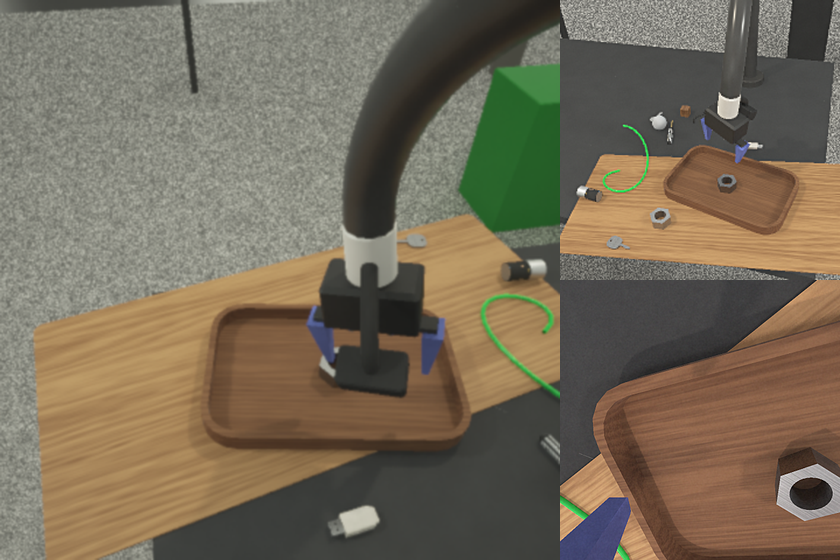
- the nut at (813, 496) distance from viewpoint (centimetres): 13.6
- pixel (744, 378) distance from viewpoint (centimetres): 12.9
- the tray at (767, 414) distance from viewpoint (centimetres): 13.4
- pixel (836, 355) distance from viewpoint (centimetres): 11.2
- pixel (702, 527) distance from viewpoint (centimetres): 18.5
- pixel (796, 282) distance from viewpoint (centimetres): 11.1
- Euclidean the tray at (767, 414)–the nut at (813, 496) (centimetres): 6.5
